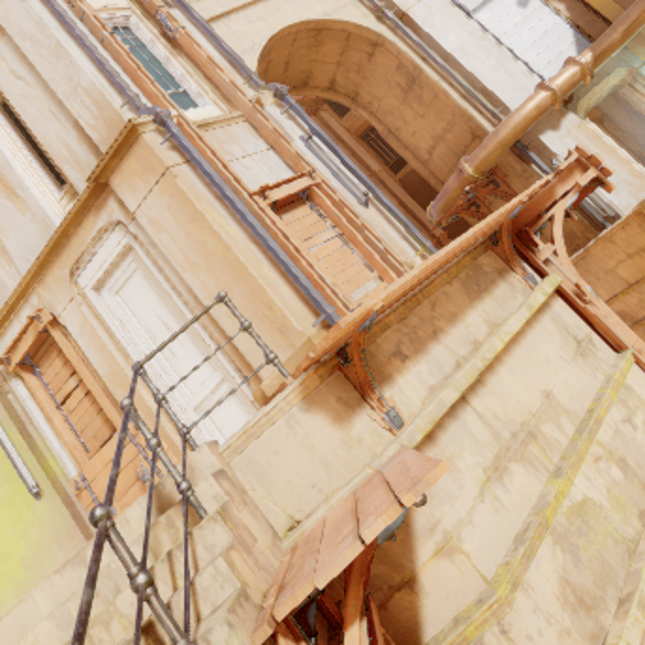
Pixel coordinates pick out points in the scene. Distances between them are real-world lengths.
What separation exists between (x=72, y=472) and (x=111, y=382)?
6.44 feet

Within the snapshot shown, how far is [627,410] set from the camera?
7189 mm

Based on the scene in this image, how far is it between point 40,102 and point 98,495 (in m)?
6.66

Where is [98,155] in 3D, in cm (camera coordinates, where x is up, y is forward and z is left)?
(276, 935, 366)

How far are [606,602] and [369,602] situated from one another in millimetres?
2149

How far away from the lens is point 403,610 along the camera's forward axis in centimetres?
523

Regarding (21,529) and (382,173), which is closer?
(21,529)

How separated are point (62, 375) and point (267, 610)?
831cm

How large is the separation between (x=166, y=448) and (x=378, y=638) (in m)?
6.08

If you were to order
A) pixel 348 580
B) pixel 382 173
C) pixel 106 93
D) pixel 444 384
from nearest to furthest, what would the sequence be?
pixel 348 580 < pixel 444 384 < pixel 106 93 < pixel 382 173

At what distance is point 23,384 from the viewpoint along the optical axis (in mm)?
11007

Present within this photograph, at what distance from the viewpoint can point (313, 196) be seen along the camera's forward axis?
10.0m

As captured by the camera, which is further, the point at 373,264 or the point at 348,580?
the point at 373,264

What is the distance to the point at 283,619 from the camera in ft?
11.9

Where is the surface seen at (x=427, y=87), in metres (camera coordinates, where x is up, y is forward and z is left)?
(5.70, 13.81, -2.53)

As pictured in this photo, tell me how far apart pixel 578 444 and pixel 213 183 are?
560 centimetres

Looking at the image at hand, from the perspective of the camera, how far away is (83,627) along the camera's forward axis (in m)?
2.32

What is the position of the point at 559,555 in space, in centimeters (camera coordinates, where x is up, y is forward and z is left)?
(-189, 560, -198)

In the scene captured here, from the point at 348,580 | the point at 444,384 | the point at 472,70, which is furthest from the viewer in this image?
the point at 472,70

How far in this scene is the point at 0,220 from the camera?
34.8 feet

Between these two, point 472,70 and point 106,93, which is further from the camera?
point 472,70

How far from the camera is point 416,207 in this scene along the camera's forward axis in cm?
2551

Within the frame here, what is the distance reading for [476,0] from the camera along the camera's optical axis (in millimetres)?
13504
